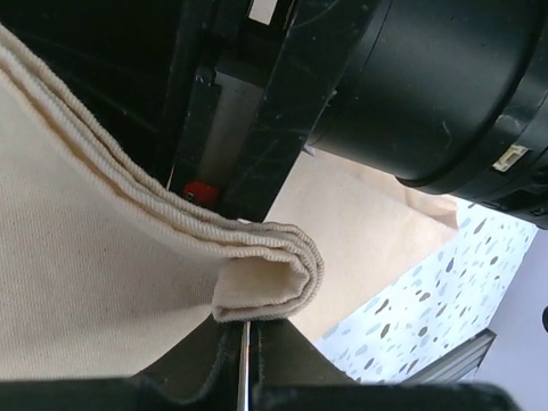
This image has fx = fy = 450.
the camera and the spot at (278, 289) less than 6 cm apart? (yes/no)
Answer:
No
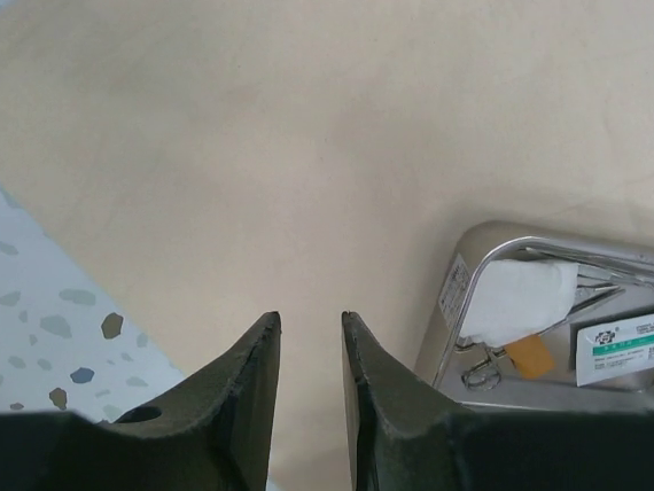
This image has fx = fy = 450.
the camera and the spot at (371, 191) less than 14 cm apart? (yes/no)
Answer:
No
